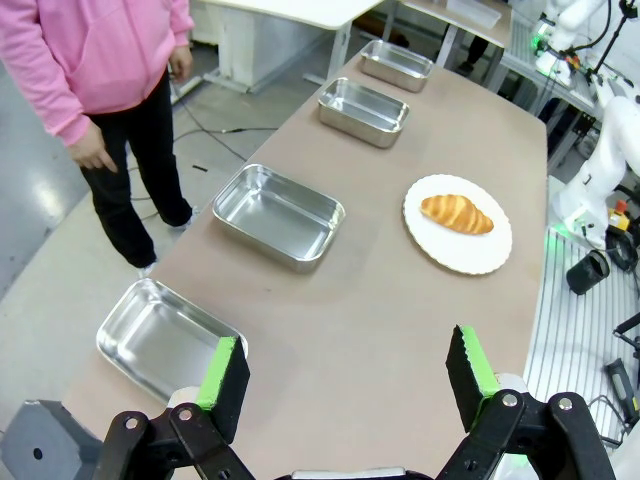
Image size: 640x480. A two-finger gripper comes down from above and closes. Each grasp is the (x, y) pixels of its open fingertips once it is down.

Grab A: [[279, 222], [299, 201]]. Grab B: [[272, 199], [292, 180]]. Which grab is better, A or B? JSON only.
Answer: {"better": "B", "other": "too_narrow"}

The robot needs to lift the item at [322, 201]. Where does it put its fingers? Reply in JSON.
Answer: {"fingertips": [[201, 213], [237, 215]]}

